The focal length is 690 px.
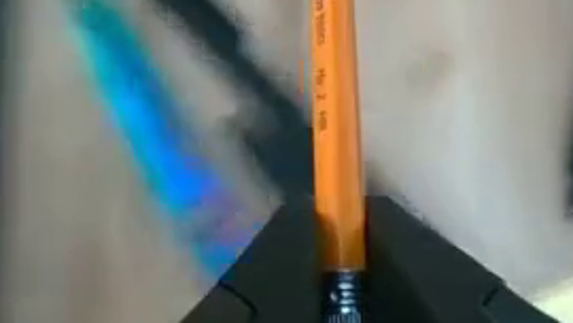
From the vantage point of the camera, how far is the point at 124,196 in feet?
0.606

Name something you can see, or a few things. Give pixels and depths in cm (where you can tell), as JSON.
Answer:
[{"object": "pencil", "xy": [321, 39]}, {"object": "blue pen", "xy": [147, 124], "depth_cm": 18.4}]

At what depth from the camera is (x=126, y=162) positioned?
187mm

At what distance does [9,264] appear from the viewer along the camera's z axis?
0.185 metres

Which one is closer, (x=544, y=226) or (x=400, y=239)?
(x=400, y=239)

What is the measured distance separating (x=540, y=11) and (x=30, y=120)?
5.63 inches

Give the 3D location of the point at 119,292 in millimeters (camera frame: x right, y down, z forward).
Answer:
(-43, 34, 180)

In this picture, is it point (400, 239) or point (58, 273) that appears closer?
point (400, 239)

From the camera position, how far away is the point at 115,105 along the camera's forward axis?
18.8 cm

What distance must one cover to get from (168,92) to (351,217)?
10.7cm

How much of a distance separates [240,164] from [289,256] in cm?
9.9

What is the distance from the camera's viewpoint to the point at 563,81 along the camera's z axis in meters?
0.176

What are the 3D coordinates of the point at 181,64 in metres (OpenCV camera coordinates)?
(-0.029, -0.027, 0.190)

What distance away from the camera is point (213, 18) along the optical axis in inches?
7.36

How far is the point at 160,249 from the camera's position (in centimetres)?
18.0

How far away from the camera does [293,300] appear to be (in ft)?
0.240

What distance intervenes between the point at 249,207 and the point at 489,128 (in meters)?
0.065

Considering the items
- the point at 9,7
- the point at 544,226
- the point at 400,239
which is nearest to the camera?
the point at 400,239
